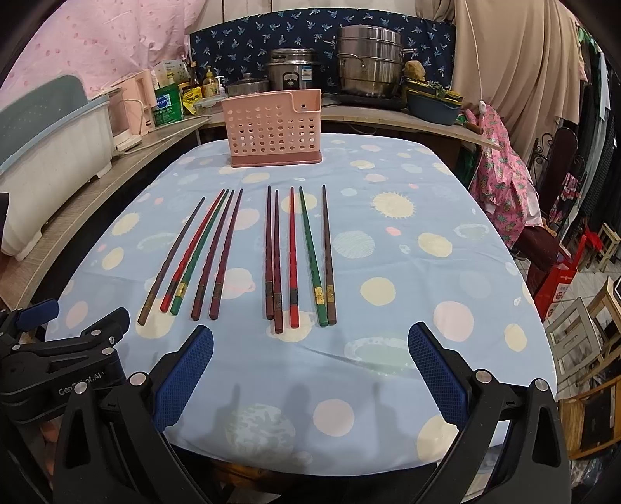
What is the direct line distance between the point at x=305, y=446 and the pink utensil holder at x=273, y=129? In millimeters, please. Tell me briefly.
That's roughly 461 mm.
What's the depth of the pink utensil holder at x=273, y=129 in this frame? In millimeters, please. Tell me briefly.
Somewhere near 394 mm.
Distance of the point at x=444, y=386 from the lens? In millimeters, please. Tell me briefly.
Its depth is about 70 mm.
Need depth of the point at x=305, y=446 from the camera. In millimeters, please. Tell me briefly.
About 133 mm.
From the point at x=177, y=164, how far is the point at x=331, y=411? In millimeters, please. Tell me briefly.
Straight line: 609 mm.
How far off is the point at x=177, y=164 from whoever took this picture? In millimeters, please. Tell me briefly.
Looks like 500 mm.
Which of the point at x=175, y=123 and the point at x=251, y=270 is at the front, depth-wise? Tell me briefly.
The point at x=251, y=270 is nearer the lens.
